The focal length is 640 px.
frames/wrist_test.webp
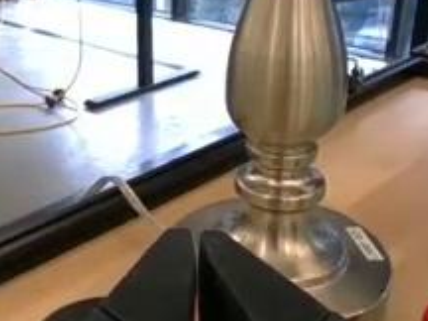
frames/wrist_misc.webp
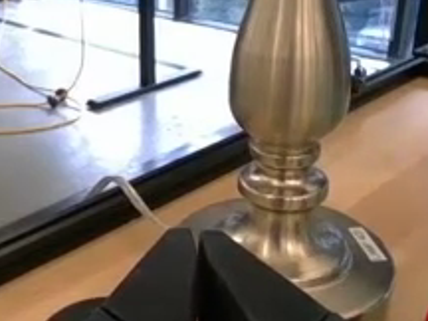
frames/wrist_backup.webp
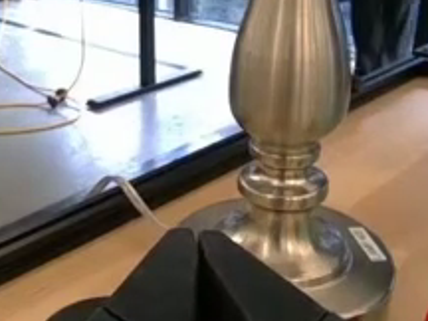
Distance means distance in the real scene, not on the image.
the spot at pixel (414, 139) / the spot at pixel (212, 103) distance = 252.7 centimeters
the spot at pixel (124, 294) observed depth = 7.9 centimeters
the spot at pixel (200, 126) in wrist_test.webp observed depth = 287.9 centimeters
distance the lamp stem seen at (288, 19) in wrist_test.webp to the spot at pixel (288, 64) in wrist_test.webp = 2.1 centimeters
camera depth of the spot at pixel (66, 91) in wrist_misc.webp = 318.4 centimeters
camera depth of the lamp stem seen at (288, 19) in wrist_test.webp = 30.0 centimeters
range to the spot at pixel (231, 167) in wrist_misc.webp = 53.6 centimeters
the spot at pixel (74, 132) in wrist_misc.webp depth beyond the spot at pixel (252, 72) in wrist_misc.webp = 243.6 centimeters
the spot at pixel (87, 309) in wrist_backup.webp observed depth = 20.9 centimeters
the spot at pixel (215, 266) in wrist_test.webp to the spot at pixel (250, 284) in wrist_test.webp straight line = 0.8 centimeters
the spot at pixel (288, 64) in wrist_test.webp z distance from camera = 30.3 centimeters
